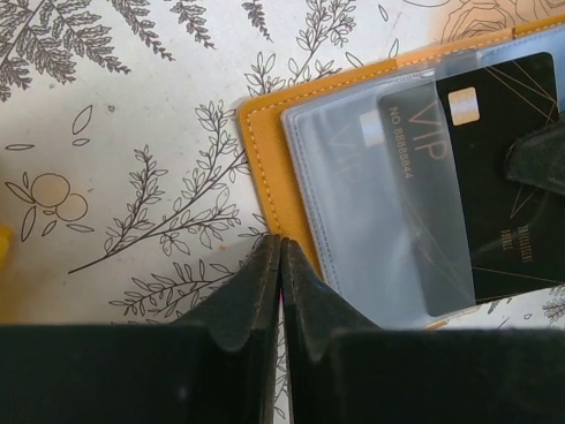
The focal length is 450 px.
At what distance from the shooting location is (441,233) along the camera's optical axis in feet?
0.519

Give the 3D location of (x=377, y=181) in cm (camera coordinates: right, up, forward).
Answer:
(3.2, 1.0, 15.1)

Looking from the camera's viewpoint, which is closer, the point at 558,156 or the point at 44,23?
the point at 44,23

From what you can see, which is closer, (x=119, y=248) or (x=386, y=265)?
(x=119, y=248)

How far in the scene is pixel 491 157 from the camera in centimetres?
14.9

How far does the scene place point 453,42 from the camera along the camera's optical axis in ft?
0.516

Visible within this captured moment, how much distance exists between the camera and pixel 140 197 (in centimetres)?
13.6

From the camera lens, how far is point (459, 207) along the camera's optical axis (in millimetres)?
155

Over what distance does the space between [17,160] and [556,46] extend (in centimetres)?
17.7

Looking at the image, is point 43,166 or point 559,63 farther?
point 559,63

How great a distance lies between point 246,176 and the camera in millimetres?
145

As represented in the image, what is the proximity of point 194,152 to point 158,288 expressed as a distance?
0.146ft

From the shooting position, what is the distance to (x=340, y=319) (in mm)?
82

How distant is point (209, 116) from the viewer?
0.451ft

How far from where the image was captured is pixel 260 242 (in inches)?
5.40

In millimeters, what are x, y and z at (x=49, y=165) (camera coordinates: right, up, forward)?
(-66, 13, 127)

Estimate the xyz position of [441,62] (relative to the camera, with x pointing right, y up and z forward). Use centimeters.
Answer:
(5.3, 5.0, 14.9)

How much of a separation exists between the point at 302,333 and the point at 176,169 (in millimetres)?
81

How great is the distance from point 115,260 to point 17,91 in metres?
0.055

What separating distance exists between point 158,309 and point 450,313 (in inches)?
4.13

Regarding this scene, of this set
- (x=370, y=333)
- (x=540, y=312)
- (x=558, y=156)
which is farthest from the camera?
(x=540, y=312)

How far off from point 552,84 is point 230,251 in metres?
0.116

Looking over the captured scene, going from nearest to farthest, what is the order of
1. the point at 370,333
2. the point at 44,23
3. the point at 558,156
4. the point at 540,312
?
the point at 370,333, the point at 44,23, the point at 558,156, the point at 540,312
